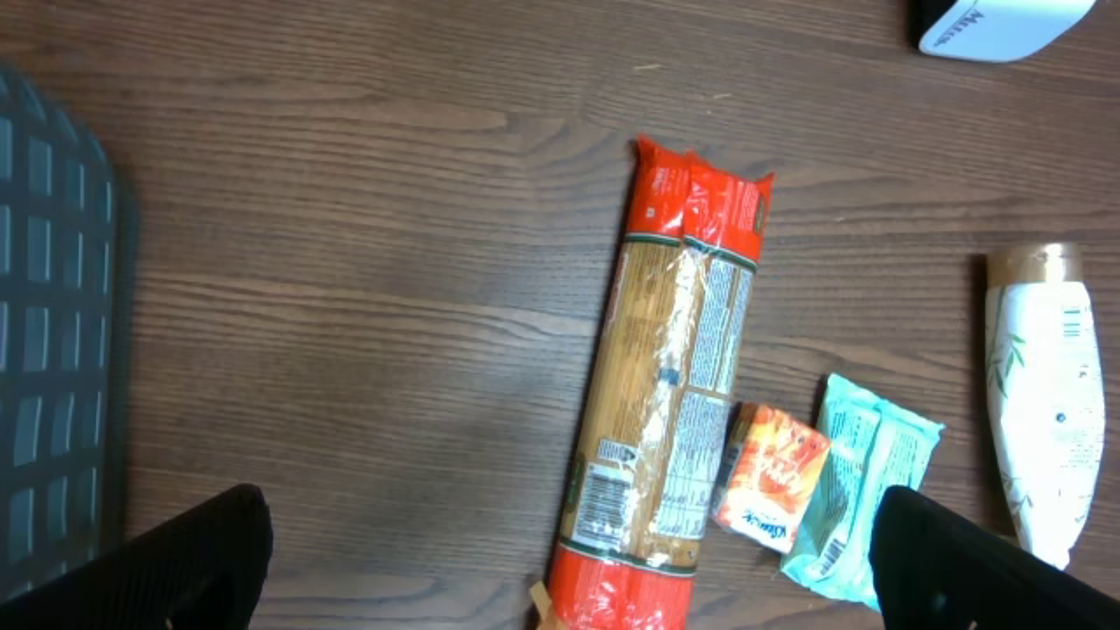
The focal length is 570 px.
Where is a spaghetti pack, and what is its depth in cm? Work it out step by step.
Pixel: (674, 385)
Endpoints: (588, 378), (730, 408)
Size in the image = sqrt((730 - 588)^2 + (408 - 378)^2) = 145 px
Real size: about 8.4 cm
Depth = focal length * real size / size in the image = 570 * 8.4 / 145 = 33.0 cm
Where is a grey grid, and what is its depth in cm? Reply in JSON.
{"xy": [51, 350], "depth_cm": 24.6}
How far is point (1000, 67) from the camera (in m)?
0.411
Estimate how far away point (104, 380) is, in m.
0.293
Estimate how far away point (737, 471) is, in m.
0.332
